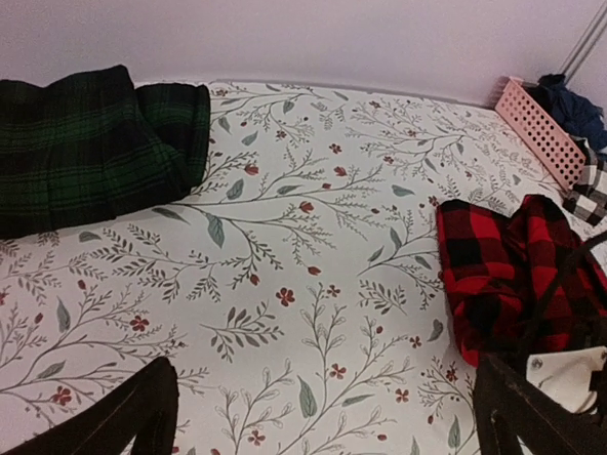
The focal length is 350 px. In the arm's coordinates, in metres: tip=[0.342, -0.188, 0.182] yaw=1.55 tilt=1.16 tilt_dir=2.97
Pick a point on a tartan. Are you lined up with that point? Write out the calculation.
Tartan: pixel (96, 150)
Where the gripper would land if lowered straight down: (253, 418)
Offset right in the picture ≈ -0.178 m
Offset up in the picture ≈ 0.193 m
Picture right, in the arm's axes = (cos(yaw), sin(yaw)) = (cos(1.55), sin(1.55)) = (0.021, 1.000)
Picture up, in the arm's axes = (-sin(yaw), cos(yaw)) = (-1.000, 0.021)
Move = offset right × picture right + offset up × picture up = -0.178 × (0.021, 1.000) + 0.193 × (-1.000, 0.021) = (-0.197, -0.174) m
Goal = tip + move = (0.342, -0.188) + (-0.197, -0.174) = (0.145, -0.362) m
Length of the move = √((-0.197)² + (-0.174)²) = 0.263 m
Lined up (within 0.02 m)? 0.263 ≥ 0.02, so no
